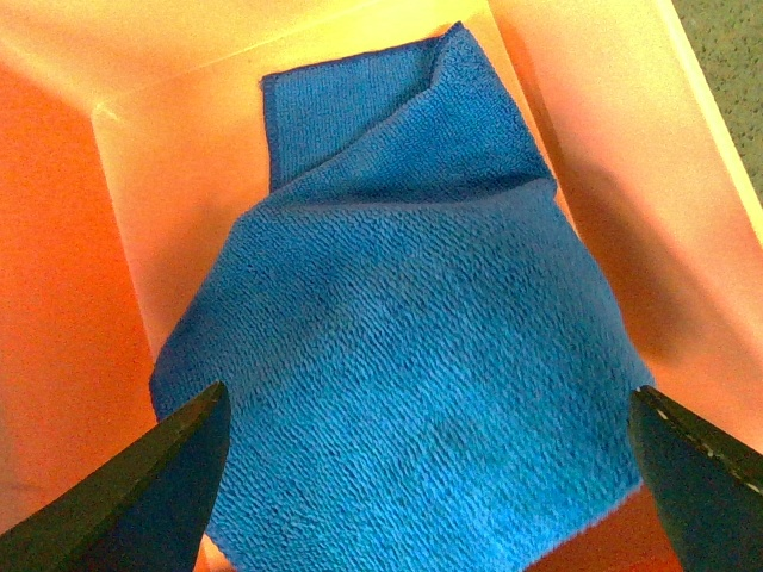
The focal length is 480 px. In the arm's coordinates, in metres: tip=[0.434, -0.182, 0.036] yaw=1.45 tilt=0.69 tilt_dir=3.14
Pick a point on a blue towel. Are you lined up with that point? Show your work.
Blue towel: at (407, 321)
Going straight down, the gripper lands at: (421, 387)
Gap right in the image ≈ -0.005 m
Gap up in the image ≈ 0.021 m
Image right, in the arm's axes = (cos(yaw), sin(yaw)) = (cos(1.45), sin(1.45)) = (0.121, 0.993)
Image up, in the arm's axes = (-sin(yaw), cos(yaw)) = (-0.993, 0.121)
Move = gap right × image right + gap up × image up = -0.005 × (0.121, 0.993) + 0.021 × (-0.993, 0.121) = (-0.021, -0.002) m
Goal = tip + move = (0.434, -0.182) + (-0.021, -0.002) = (0.413, -0.184) m
Distance to move = √((-0.021)² + (-0.002)²) = 0.021 m
Lined up (within 0.02 m)? 0.021 ≥ 0.02, so no
